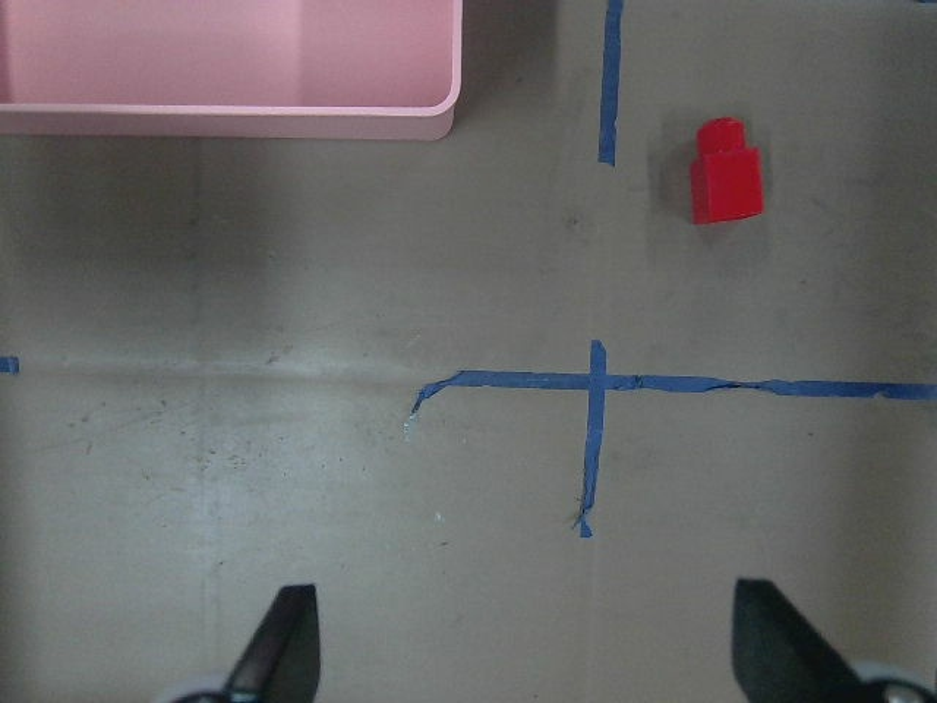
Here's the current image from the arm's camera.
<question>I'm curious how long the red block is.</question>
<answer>6.0 centimetres</answer>
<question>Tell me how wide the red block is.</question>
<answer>4.1 centimetres</answer>
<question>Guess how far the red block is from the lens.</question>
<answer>38.5 centimetres</answer>
